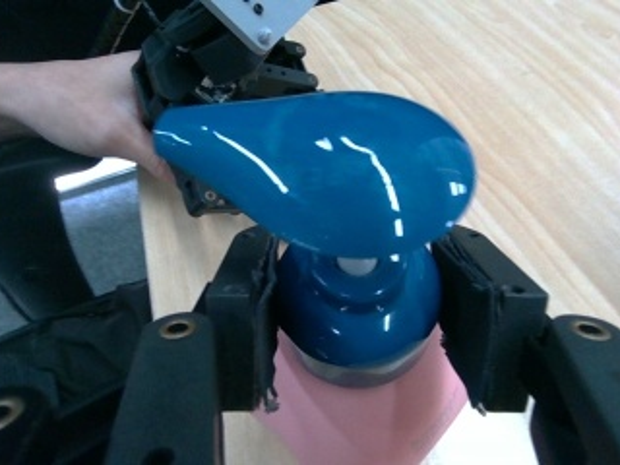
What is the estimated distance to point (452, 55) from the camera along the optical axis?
13.84 inches

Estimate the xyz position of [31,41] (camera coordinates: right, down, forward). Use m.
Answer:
(-0.663, -0.456, 1.011)

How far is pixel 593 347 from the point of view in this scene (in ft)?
0.200

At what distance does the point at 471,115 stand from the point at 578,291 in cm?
14.8

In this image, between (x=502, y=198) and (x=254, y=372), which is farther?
(x=502, y=198)

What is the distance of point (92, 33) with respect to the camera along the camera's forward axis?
1048 millimetres

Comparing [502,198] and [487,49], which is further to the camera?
[487,49]

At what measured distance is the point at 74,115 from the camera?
0.234 meters

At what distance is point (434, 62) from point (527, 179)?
140 mm

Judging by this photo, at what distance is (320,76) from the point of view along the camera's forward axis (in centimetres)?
35.2

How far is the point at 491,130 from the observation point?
0.965ft

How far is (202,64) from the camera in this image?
0.200 m

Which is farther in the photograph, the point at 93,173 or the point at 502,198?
the point at 93,173

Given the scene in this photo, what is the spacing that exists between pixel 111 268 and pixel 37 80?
2.979 ft

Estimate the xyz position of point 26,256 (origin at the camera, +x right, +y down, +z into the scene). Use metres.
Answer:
(-0.253, 0.022, 0.378)

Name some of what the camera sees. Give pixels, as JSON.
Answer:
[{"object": "pink bottle", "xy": [365, 415]}]

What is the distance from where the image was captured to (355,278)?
0.252 ft

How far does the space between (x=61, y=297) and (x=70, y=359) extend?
0.161 metres
